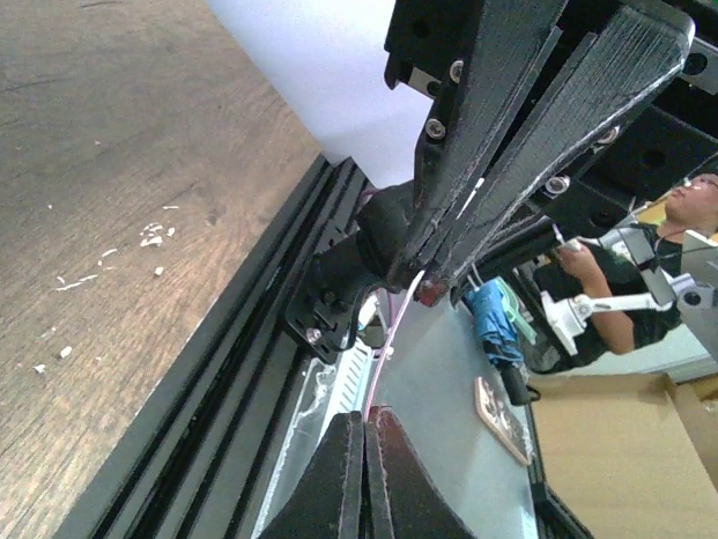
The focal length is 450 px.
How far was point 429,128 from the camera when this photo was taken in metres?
0.142

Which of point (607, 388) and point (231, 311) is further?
point (607, 388)

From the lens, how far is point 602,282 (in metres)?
1.314

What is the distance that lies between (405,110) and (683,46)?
2.011ft

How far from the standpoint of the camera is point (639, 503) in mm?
2508

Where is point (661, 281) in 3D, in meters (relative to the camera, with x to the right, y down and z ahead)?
(0.510, 0.020, 0.751)

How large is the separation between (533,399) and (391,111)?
545 millimetres

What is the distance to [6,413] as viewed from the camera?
216 millimetres

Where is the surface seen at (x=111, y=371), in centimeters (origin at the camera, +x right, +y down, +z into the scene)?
(-14.6, 6.1, 26.6)

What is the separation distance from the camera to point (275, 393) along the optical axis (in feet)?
1.182

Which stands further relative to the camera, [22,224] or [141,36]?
[141,36]

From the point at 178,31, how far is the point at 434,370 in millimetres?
512

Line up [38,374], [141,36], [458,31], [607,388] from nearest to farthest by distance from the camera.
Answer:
[458,31]
[38,374]
[141,36]
[607,388]

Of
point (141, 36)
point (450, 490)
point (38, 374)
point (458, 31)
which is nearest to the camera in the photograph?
point (458, 31)

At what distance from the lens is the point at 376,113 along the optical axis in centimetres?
69.3

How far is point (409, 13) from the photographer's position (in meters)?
0.135

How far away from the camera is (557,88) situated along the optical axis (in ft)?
0.330

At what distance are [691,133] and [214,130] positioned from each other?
43.8 cm

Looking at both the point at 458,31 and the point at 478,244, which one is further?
the point at 458,31

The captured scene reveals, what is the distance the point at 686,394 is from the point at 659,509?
0.926m

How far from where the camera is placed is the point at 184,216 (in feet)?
1.235

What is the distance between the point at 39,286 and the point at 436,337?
0.509 meters

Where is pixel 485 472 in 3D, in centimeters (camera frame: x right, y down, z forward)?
(16.2, 26.2, 57.7)
